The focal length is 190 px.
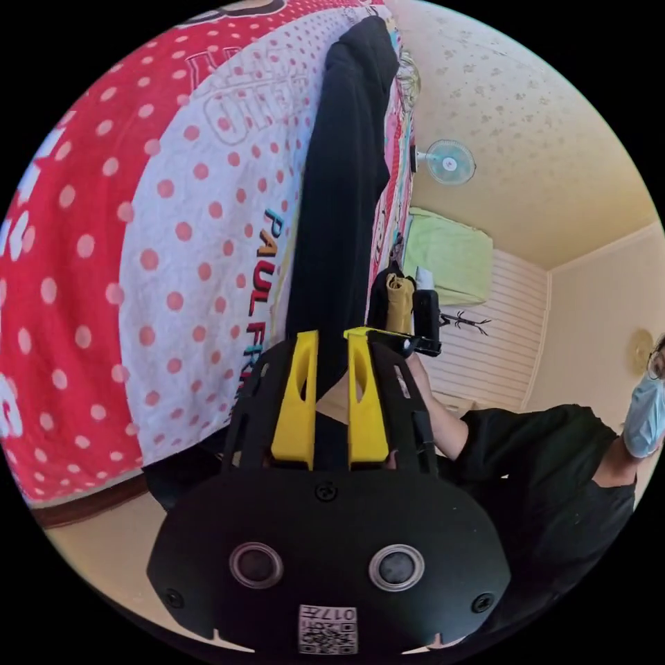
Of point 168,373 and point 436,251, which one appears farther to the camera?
point 436,251

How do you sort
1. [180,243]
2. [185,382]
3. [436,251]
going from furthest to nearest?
[436,251] → [185,382] → [180,243]

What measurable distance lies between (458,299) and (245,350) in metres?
2.719

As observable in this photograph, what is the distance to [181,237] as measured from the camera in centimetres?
7.3

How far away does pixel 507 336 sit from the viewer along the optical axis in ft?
7.405

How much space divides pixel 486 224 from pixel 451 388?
2.365m

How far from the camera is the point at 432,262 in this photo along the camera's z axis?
2.113m

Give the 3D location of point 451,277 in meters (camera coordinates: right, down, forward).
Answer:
(1.440, -0.789, 2.121)

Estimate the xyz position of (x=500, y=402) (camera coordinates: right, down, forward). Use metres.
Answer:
(2.630, 0.979, 2.386)

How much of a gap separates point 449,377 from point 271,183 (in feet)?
10.288

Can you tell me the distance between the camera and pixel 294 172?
0.138 meters

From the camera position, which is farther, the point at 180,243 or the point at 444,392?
the point at 444,392

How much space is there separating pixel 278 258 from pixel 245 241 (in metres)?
0.045

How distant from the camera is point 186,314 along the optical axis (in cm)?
9.1

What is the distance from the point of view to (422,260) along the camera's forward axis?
2125 mm

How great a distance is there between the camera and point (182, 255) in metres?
0.078

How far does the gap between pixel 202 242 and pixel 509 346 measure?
3458mm

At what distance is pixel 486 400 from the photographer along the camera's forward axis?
8.097 feet

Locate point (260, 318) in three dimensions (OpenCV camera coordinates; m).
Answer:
(-0.066, -0.019, 0.161)

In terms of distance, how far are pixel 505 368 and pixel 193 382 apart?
3498 mm

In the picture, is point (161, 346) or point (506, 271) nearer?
point (161, 346)

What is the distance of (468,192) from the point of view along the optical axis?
1392 mm

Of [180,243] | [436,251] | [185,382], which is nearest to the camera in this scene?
[180,243]
